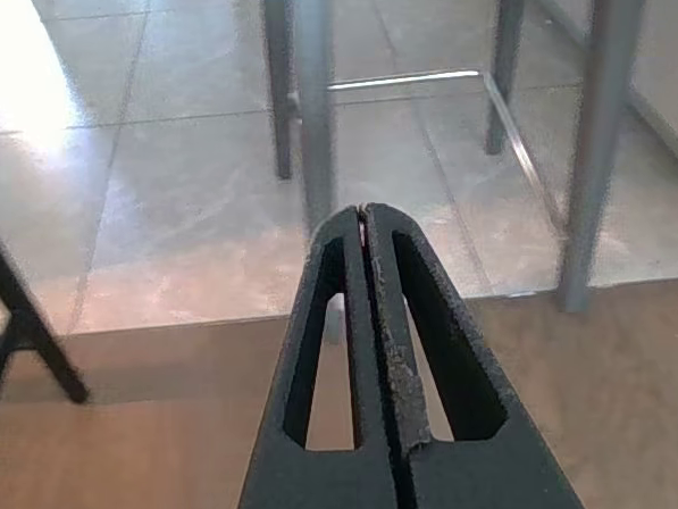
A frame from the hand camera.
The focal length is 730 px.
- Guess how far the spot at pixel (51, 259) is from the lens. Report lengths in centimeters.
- roughly 115.7 centimeters
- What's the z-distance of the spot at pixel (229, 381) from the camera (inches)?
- roughly 38.0 inches
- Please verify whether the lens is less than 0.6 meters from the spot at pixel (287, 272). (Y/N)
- N
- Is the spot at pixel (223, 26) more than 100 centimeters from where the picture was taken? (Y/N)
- Y
